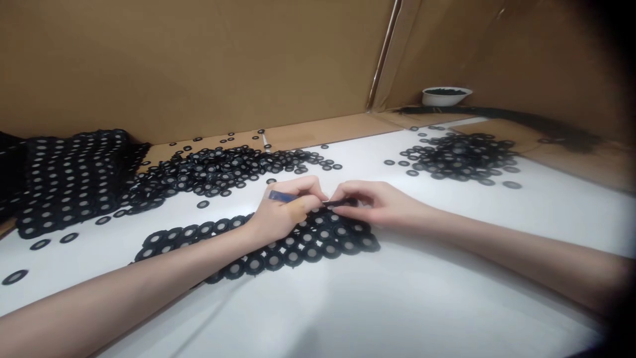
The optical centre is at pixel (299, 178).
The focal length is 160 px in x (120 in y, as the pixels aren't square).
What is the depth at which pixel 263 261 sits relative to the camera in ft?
0.599

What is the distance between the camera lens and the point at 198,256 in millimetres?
148

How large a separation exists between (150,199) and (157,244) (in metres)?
0.117

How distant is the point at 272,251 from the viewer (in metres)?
0.191

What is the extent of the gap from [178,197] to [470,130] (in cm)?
65.3

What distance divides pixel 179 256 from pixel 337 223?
0.179 meters

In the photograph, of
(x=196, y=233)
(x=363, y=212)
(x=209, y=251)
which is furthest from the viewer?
(x=196, y=233)

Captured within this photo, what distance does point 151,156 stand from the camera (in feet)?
1.326

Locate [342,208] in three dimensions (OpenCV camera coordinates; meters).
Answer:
(0.058, 0.053, 0.211)

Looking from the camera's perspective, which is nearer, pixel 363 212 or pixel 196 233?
pixel 363 212

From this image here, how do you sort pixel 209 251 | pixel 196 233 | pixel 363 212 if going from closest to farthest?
pixel 209 251 → pixel 363 212 → pixel 196 233

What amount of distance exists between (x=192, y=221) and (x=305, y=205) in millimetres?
193

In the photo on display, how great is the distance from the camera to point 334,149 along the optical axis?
1.197 ft

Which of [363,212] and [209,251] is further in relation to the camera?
[363,212]

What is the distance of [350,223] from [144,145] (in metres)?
0.589

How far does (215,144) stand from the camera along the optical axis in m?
0.423

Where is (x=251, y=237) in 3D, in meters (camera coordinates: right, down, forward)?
(-0.047, 0.078, 0.160)

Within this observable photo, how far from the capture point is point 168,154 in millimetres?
399

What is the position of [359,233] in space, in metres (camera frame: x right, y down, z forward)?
(0.077, 0.092, 0.199)

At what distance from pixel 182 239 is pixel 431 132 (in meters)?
0.570

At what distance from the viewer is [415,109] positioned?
47.7 centimetres

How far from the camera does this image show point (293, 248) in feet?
0.630
